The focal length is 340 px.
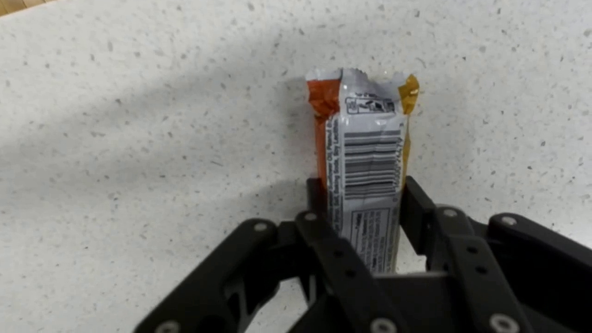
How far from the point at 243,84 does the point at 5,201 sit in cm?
15.3

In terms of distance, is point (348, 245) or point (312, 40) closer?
point (348, 245)

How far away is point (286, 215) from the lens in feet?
0.620

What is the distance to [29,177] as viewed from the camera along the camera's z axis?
0.182 m

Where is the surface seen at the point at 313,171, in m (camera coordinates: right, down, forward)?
(0.008, 0.005, 0.177)

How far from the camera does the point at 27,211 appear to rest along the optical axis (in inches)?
7.53

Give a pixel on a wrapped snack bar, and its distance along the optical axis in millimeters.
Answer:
[370,152], 145 millimeters

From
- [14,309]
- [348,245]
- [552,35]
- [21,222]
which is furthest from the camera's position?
[14,309]

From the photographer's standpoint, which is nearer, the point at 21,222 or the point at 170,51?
the point at 170,51

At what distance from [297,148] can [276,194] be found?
0.095ft

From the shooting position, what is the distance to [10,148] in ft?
0.576

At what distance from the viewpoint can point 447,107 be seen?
0.530 ft

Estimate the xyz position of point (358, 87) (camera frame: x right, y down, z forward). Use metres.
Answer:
(0.025, -0.032, 0.144)

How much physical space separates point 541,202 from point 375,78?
0.116 m

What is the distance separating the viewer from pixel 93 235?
0.197m

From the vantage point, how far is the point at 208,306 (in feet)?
0.270

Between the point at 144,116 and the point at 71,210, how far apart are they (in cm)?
7.6

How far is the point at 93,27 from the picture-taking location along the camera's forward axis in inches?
5.92
